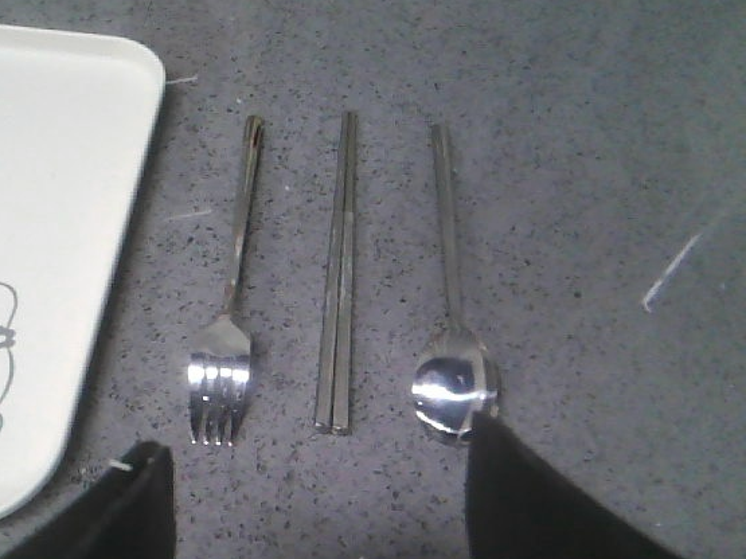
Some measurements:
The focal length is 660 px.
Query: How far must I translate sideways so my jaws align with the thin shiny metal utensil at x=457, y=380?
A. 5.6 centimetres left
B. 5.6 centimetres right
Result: B.
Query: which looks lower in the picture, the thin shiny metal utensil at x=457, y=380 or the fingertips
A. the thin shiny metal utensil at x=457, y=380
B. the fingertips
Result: B.
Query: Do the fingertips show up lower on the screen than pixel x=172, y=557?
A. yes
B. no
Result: B.
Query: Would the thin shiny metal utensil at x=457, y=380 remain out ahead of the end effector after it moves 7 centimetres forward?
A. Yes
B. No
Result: A.
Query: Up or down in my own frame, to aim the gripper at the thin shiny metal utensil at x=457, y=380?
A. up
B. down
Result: B.
